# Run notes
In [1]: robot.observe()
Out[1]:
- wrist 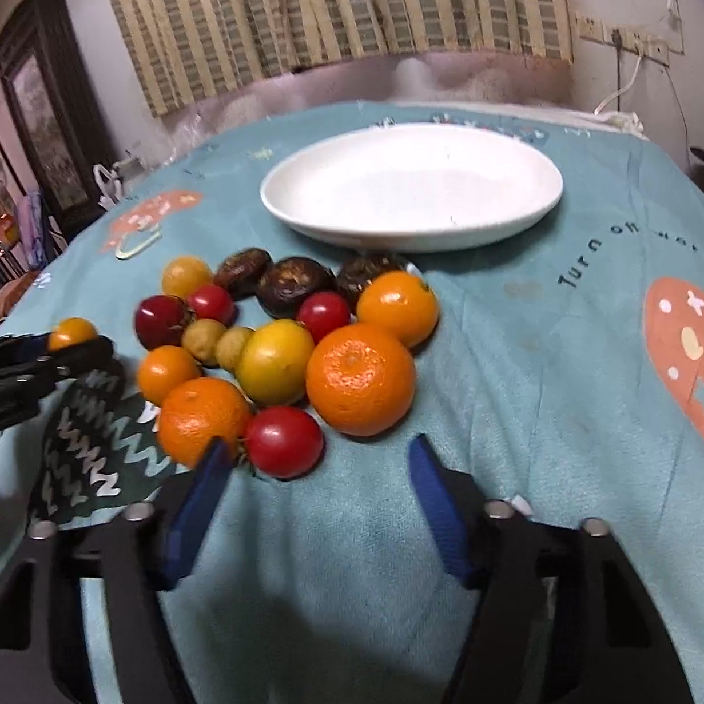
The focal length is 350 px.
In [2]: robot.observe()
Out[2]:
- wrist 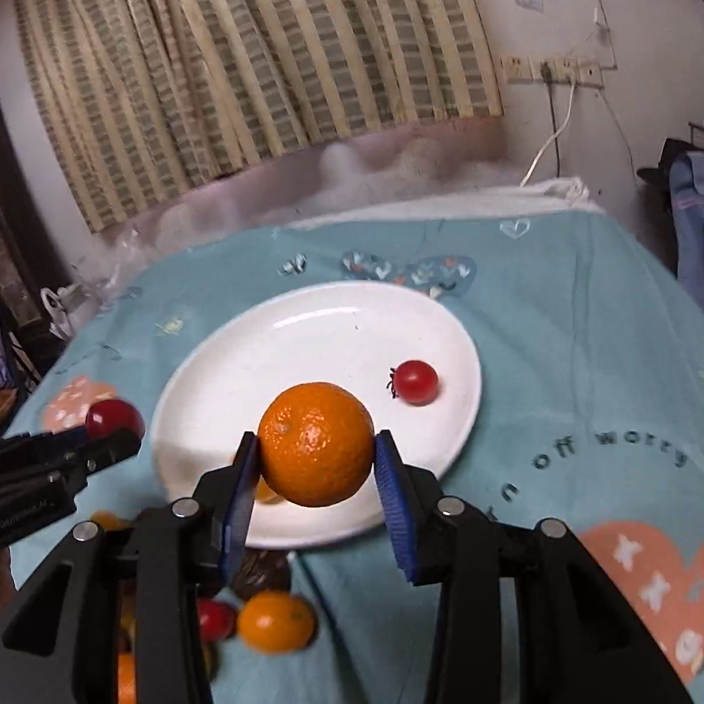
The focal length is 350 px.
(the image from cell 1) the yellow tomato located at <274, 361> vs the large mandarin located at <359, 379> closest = The large mandarin
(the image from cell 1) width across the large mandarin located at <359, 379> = 44 millimeters
